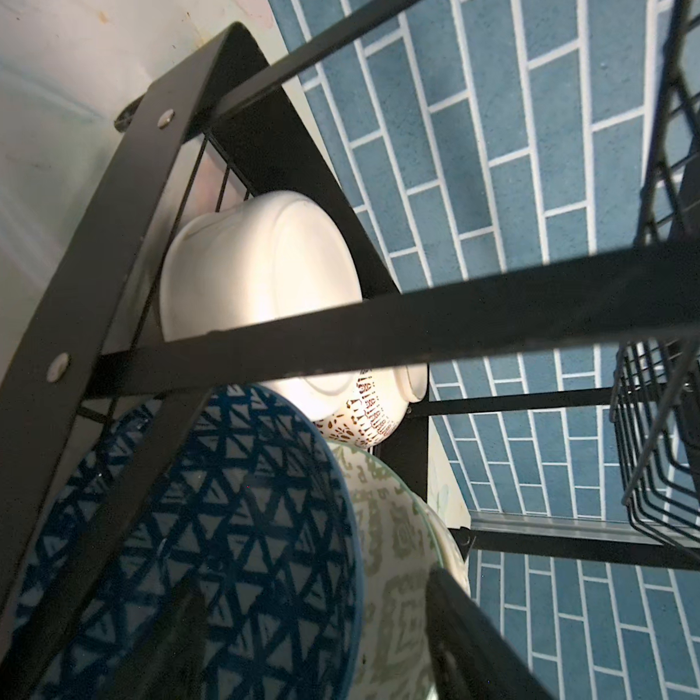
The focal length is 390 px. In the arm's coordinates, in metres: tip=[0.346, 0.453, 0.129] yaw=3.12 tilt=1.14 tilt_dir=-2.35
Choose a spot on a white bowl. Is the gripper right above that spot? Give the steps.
White bowl: at (256, 261)
Going straight down, the gripper lands at: (307, 592)
Gap right in the image ≈ 0.014 m, after correcting for the viewing angle (in raw pixels, the point is left of the landing spot)
Gap up in the image ≈ 0.097 m
Image right, in the arm's axes = (cos(yaw), sin(yaw)) = (cos(3.12), sin(3.12)) = (-1.000, 0.022)
Image up, in the arm's axes = (-sin(yaw), cos(yaw)) = (-0.022, -1.000)
Move = gap right * image right + gap up * image up = 0.014 * (-1.000, 0.022) + 0.097 * (-0.022, -1.000) = (-0.016, -0.097) m
Target = tip + move = (0.346, 0.453) + (-0.016, -0.097) = (0.330, 0.356) m
Distance to move = sqrt((-0.016)^2 + (-0.097)^2) = 0.098 m
Lined up (within 0.02 m)? 0.098 >= 0.02, so no
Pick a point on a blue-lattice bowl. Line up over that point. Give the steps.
Blue-lattice bowl: at (249, 523)
Going straight down, the gripper lands at: (307, 592)
Gap right in the image ≈ 0.039 m, after correcting for the viewing angle (in raw pixels, the point is left of the landing spot)
Gap up in the image ≈ 0.008 m
Image right, in the arm's axes = (cos(yaw), sin(yaw)) = (cos(3.12), sin(3.12)) = (-1.000, 0.022)
Image up, in the arm's axes = (-sin(yaw), cos(yaw)) = (-0.022, -1.000)
Move = gap right * image right + gap up * image up = 0.039 * (-1.000, 0.022) + 0.008 * (-0.022, -1.000) = (-0.039, -0.007) m
Target = tip + move = (0.346, 0.453) + (-0.039, -0.007) = (0.307, 0.446) m
Distance to move = sqrt((-0.039)^2 + (-0.007)^2) = 0.040 m
Lined up to begin with (within 0.02 m)? 0.040 >= 0.02, so no
